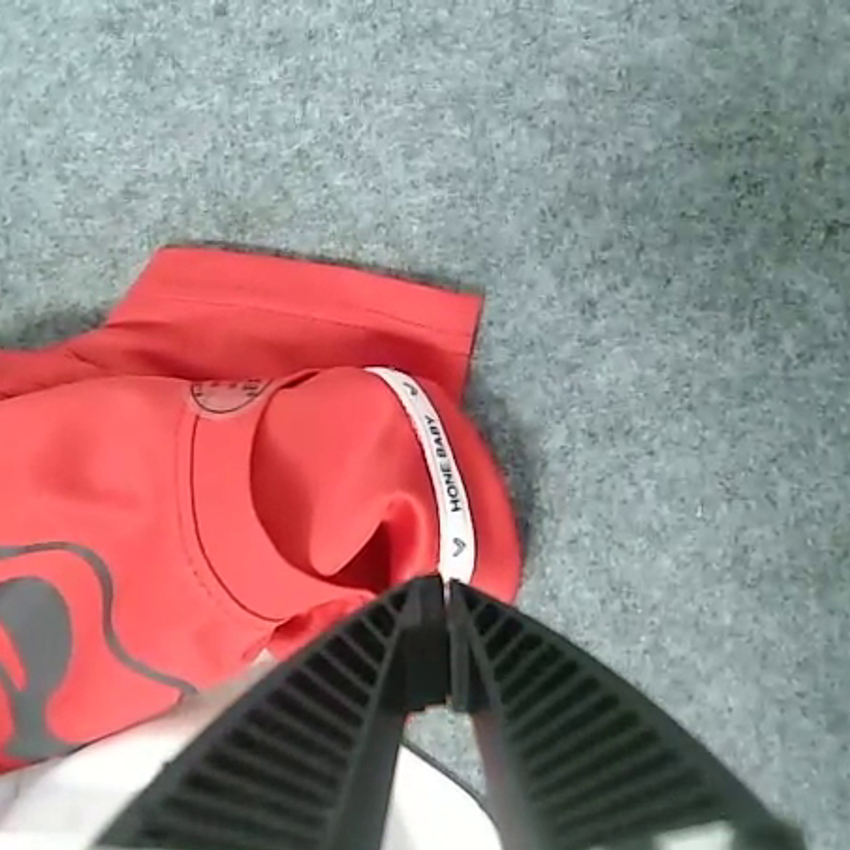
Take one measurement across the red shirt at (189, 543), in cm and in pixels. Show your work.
Actual span ≈ 11.5 cm
Opposite edges: (111, 312), (233, 674)
Apparent span = √((233 - 111)² + (674 - 312)²) = 382 px
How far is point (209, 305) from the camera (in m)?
0.255
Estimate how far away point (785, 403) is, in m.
0.244
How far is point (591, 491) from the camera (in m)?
0.254
